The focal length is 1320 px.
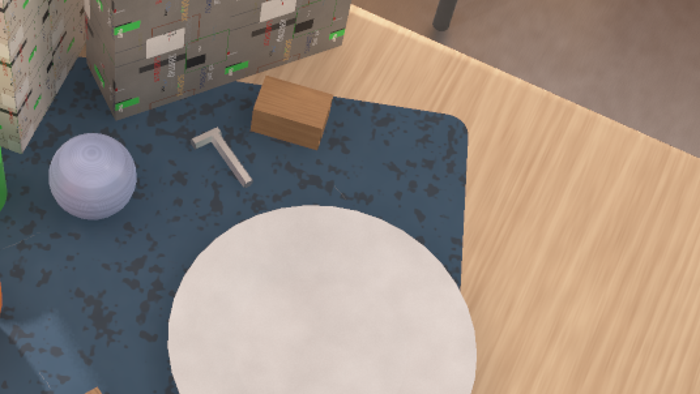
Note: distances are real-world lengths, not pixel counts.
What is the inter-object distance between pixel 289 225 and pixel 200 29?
0.143 meters

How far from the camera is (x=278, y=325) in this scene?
2.779ft

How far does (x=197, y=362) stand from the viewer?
81.5 cm

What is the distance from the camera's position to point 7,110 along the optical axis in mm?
849

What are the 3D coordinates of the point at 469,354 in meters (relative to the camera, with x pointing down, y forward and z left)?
(0.100, 0.840, -0.076)

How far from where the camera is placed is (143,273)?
2.812 ft

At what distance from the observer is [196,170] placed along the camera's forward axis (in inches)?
35.59

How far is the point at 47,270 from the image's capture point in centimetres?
84.8

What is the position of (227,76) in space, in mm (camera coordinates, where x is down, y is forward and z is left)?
(-86, 937, 87)

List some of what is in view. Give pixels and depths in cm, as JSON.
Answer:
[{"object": "block", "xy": [291, 112], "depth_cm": 90.7}, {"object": "ball", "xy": [92, 176], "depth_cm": 82.9}]

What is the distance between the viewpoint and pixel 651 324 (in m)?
0.893

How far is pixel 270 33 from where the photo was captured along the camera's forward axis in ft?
3.012
